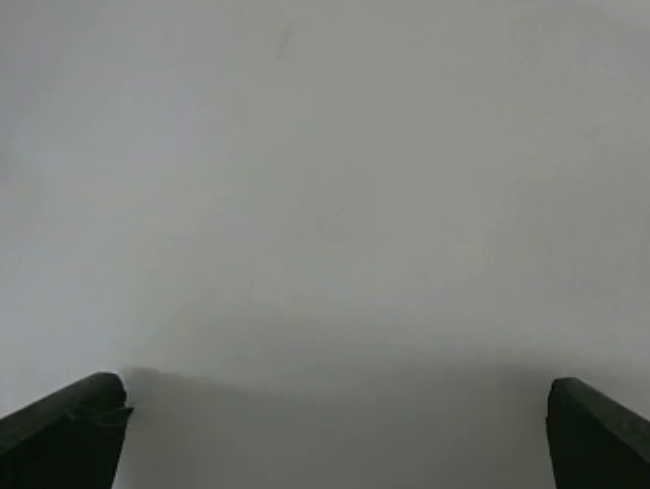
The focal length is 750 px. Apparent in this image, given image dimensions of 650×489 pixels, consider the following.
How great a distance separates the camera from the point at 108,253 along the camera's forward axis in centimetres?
17.3

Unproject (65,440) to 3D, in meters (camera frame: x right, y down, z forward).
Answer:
(-0.042, 0.032, 0.120)

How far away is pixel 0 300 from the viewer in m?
0.178

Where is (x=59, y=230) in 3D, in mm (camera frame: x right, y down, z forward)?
(-61, -3, 176)

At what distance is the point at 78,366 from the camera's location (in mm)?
173

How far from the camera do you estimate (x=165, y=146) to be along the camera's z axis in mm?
173

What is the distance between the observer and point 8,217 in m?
0.179

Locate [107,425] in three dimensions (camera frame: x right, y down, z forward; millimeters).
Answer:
(-41, 34, 140)

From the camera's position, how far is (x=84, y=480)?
0.128m

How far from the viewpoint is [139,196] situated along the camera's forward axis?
6.81 inches

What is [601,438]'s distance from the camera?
11.3 cm

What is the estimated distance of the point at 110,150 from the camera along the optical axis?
17.5 centimetres
